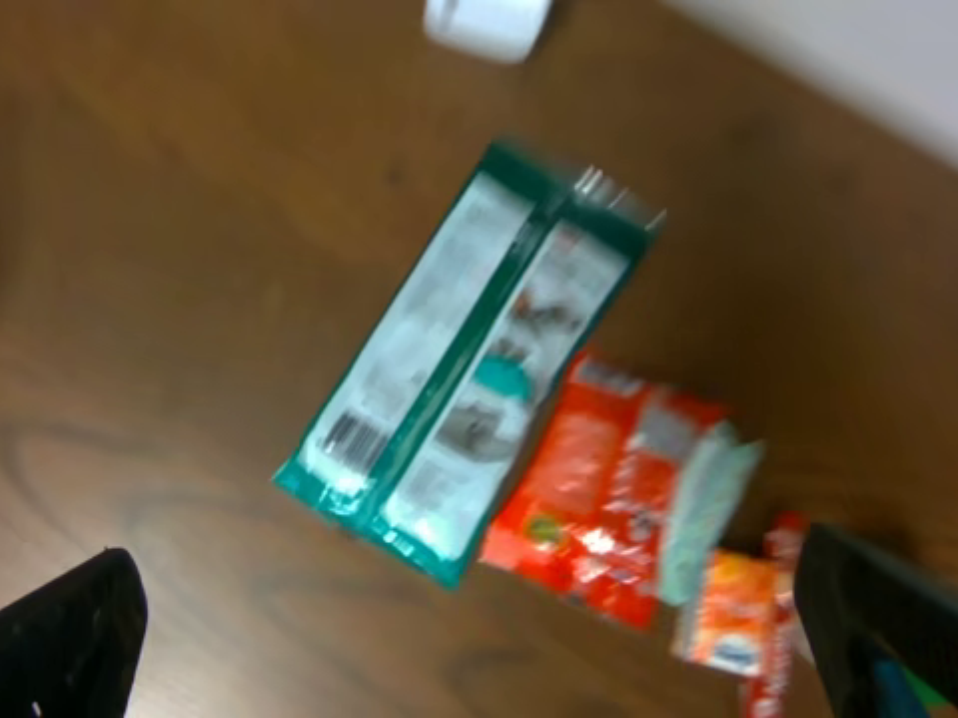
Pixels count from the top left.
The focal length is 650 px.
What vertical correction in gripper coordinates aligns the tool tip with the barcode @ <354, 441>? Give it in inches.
Down by 6.3 inches
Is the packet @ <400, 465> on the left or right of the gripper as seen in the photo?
Left
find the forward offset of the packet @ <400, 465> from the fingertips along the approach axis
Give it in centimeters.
Around 29.0 centimeters
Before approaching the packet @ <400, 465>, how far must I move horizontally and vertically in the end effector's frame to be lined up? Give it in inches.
Left by 1.5 inches, down by 6.8 inches
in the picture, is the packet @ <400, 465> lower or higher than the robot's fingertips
Higher
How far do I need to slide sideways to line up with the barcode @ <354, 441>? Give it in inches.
Left by 2.7 inches
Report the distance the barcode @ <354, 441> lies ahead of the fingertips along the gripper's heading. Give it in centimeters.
Around 29.8 centimeters
